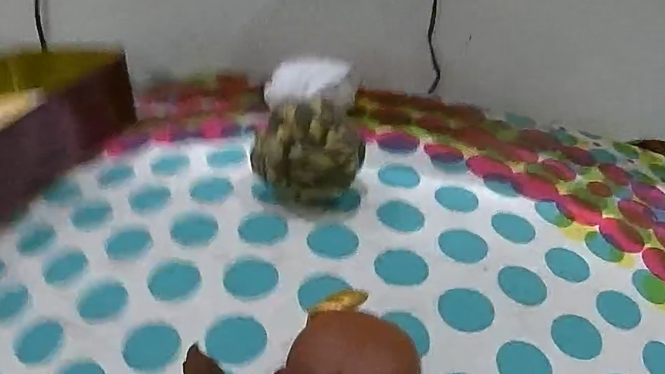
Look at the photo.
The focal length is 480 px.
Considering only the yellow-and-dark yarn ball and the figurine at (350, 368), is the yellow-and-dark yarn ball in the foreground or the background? The background.
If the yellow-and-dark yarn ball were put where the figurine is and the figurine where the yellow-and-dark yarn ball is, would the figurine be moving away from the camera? Yes.
